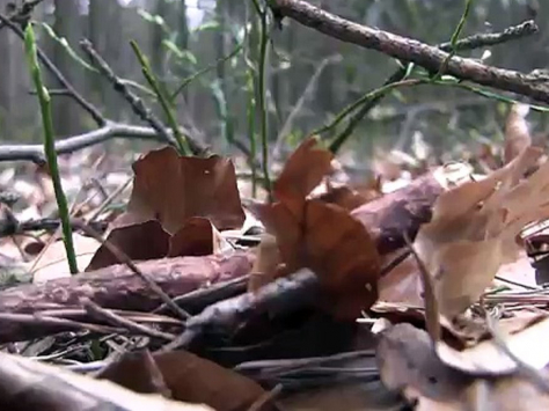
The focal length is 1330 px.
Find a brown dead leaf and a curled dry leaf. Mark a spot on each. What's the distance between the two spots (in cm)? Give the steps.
Brown dead leaf: at (473, 235), depth ≈ 56.3 cm
Curled dry leaf: at (320, 236), depth ≈ 53.5 cm
Offset across the image ≈ 6.8 cm
Depth offset = 56.3 - 53.5 = 2.8 cm
Straight-line distance = √(offset across the image² + depth offset²) = √(6.8² + 2.8²) = 7.4 cm
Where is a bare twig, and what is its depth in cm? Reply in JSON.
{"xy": [247, 308], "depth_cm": 54.1}
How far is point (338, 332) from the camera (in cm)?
54.9
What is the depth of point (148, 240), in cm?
66.7
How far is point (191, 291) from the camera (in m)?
0.579
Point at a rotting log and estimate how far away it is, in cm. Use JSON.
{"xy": [163, 272], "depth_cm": 58.6}
